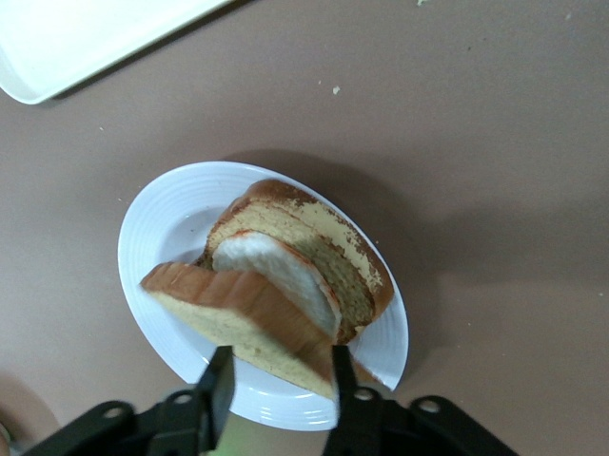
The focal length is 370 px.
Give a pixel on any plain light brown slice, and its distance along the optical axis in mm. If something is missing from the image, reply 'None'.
(243, 318), 152 millimeters
